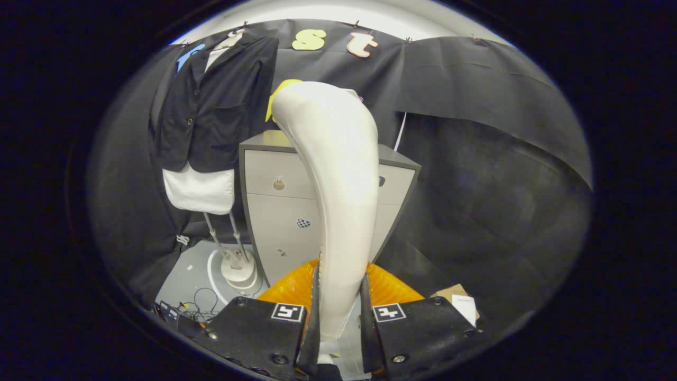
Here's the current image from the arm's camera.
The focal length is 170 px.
(1) Who's closer to the camera, the white mannequin torso seen at <200, 190> or the black buttoned jacket seen at <216, 106>?
Solution: Of the white mannequin torso seen at <200, 190> and the black buttoned jacket seen at <216, 106>, the one in front from the camera's view is the black buttoned jacket.
(2) Estimate how far from the lens pixel <377, 90> is. (in cm)
Solution: Pixel <377, 90> is at a depth of 87 cm.
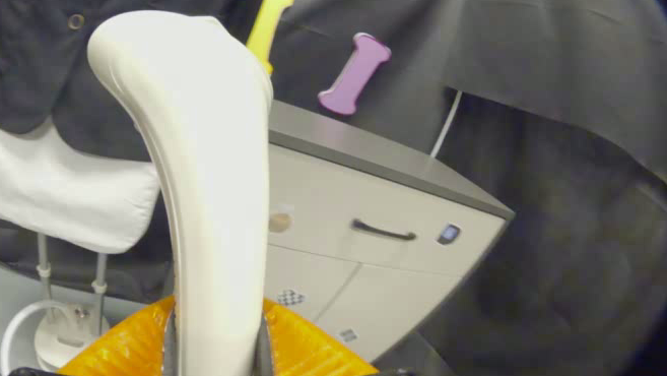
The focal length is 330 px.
(3) Who's closer to the camera, the dark jacket seen at <132, 1> or the cabinet seen at <376, 225>?
Solution: Of the dark jacket seen at <132, 1> and the cabinet seen at <376, 225>, the one in front from the camera's view is the dark jacket.
(4) Estimate how far from the lens pixel <437, 182> is. (in cm)
Solution: Pixel <437, 182> is at a depth of 47 cm.
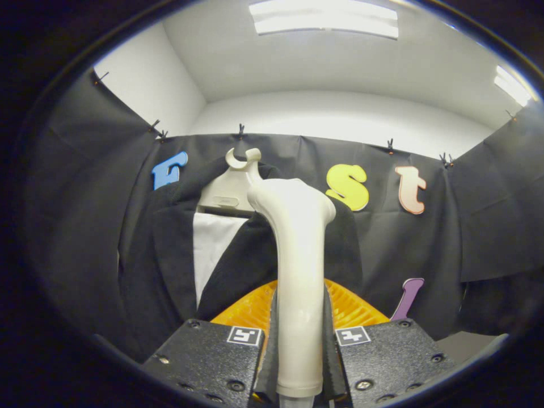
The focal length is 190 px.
(5) Who's closer to the camera, pixel <452, 273> or the garment steamer seen at <298, 266>?
Solution: Of pixel <452, 273> and the garment steamer seen at <298, 266>, the one in front from the camera's view is the garment steamer seen at <298, 266>.
(6) Estimate how far from the lens the black jacket seen at <242, 261> is. (in cm)
Solution: The black jacket seen at <242, 261> is at a depth of 21 cm.
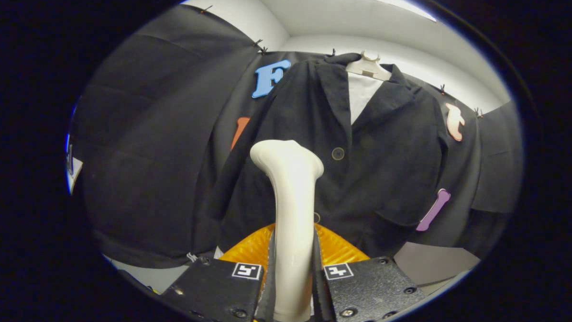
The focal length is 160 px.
(7) Who's closer to the camera, the black jacket seen at <369, 170> or the white shirt seen at <362, 95>?
Solution: Of the black jacket seen at <369, 170> and the white shirt seen at <362, 95>, the one in front from the camera's view is the black jacket.
(8) Estimate how far from the lens the white garment steamer seen at <290, 217> is. (in cm)
Solution: The white garment steamer seen at <290, 217> is at a depth of 11 cm.
